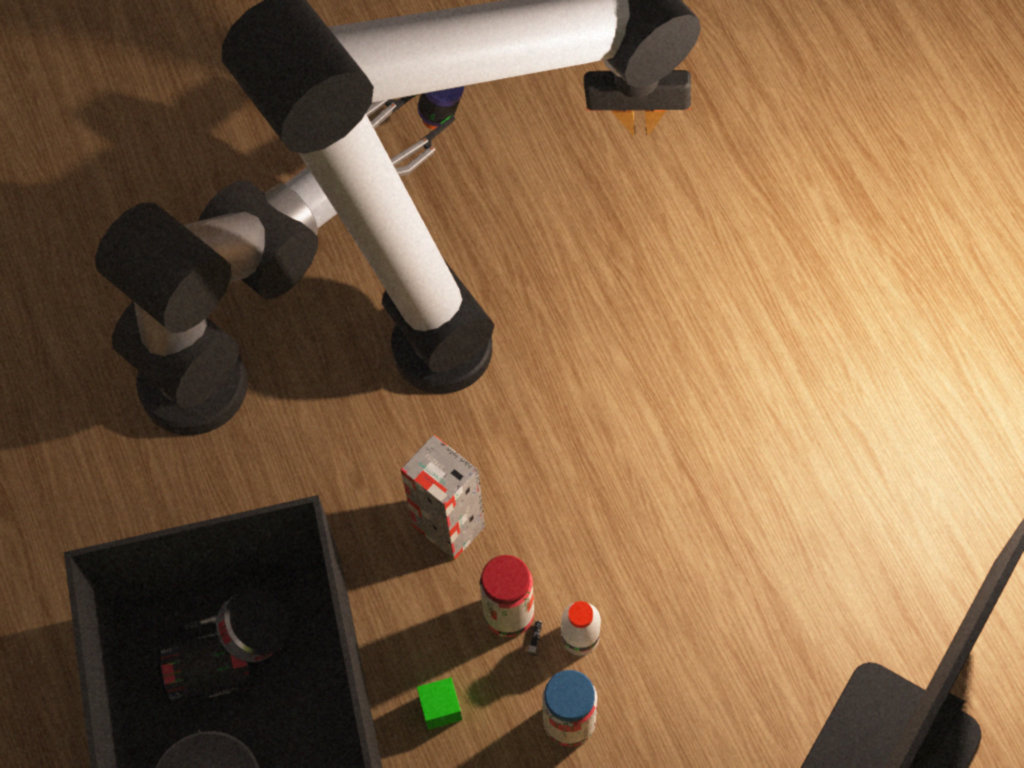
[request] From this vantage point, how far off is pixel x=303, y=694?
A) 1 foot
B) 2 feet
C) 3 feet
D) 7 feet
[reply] D)
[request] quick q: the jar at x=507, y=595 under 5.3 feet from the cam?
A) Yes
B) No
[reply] B)
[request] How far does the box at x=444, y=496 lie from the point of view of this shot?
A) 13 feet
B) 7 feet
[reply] B)
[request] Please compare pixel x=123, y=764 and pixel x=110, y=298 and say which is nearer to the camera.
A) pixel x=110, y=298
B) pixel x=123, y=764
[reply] B)
